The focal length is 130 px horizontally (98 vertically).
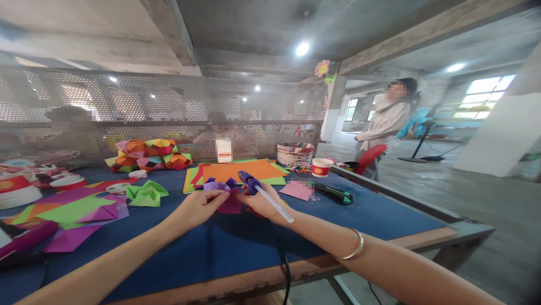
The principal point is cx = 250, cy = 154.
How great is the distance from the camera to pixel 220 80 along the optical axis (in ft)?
16.497

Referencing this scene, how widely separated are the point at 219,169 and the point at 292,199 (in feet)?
1.091

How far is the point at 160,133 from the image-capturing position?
264.7cm

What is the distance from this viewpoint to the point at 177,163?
574 millimetres

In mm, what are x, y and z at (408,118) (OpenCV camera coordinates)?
(1365, -411, 1161)

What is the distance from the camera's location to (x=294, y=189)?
41.2cm

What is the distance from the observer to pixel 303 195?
14.91 inches

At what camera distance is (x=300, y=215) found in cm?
23.1

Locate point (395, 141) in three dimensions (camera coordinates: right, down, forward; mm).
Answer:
(1508, -178, 1395)

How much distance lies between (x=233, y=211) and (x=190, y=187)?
0.212m

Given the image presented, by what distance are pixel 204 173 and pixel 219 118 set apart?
1001 mm

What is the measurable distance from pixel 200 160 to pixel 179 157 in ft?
0.444

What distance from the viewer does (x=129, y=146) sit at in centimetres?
50.5

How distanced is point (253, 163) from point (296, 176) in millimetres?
220

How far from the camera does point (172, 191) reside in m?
0.409

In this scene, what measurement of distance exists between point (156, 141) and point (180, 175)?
20.6 centimetres

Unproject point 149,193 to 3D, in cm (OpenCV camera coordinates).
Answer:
(-27.0, 13.4, 35.4)

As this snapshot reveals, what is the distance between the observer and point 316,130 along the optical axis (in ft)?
2.501
